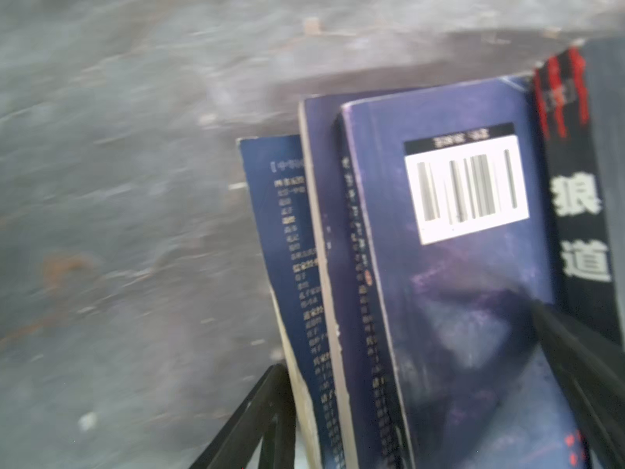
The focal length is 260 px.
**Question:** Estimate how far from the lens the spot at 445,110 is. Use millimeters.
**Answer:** 78 mm.

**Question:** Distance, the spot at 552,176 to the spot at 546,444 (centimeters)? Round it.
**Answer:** 8 cm.

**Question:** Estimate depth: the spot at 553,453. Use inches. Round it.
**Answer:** 3 in.

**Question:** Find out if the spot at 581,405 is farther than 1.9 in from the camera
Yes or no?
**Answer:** Yes.

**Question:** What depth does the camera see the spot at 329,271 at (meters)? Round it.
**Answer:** 0.08 m.

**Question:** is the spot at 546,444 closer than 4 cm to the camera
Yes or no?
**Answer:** No.

